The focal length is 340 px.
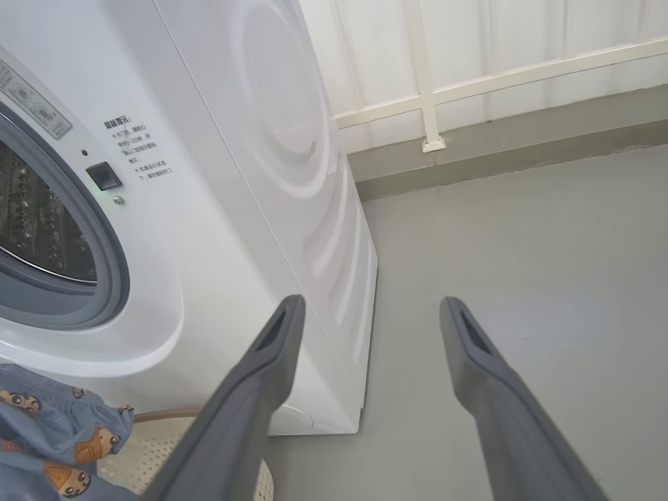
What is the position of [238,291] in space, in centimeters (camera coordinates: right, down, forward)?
(-7.7, 3.4, 28.8)

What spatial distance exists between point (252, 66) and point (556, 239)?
55.6 centimetres

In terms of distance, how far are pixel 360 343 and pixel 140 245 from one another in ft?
1.040

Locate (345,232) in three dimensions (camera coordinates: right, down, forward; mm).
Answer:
(17, -25, 501)

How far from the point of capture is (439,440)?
0.411 metres

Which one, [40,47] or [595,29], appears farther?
[595,29]

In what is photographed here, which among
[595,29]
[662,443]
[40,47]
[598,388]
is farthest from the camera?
[595,29]

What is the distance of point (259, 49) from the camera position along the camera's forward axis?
319 mm

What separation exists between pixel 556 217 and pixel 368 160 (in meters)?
0.490

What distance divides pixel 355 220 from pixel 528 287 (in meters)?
0.297

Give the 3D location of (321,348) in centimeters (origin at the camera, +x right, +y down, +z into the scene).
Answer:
(-1.2, 10.3, 36.3)

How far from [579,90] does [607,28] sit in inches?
5.97

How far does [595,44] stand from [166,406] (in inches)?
42.20

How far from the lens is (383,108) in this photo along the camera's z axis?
82.6cm

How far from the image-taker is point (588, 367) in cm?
40.6

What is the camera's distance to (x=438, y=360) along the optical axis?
0.491m

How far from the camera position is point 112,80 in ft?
0.645

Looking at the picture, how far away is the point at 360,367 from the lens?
0.482m

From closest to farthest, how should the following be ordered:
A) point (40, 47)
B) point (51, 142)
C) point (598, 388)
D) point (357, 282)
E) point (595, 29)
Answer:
1. point (40, 47)
2. point (51, 142)
3. point (598, 388)
4. point (357, 282)
5. point (595, 29)

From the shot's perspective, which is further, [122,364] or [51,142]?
[122,364]

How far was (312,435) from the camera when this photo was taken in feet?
1.558

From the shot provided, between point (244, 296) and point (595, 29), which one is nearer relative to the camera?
point (244, 296)

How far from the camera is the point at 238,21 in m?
0.289
